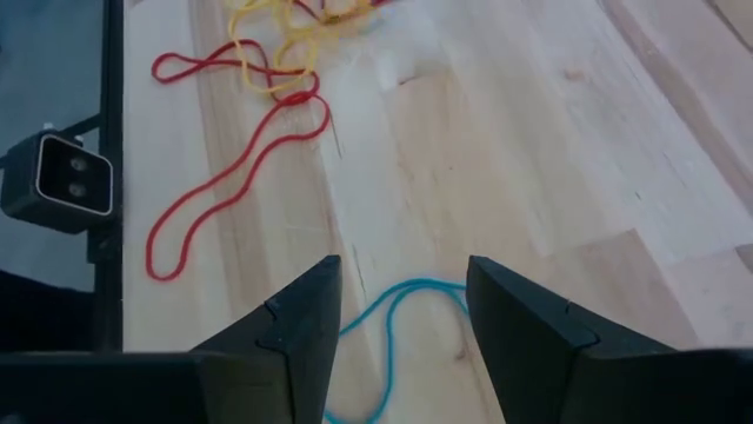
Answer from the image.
Give me the side offset to the black frame rail at <112, 141>, measured from the fingertips. I need it in metres. -> 0.200 to the left
What is the vertical displacement of the black frame rail at <112, 141> from the gripper axis in the end effector's frame? I need it in metres. -> 0.006 up
Suppose you drive the end effector forward by 0.09 meters. Would you still come up short of the black frame rail at <112, 141>? Write 1 for yes and 0 for no. -> 1
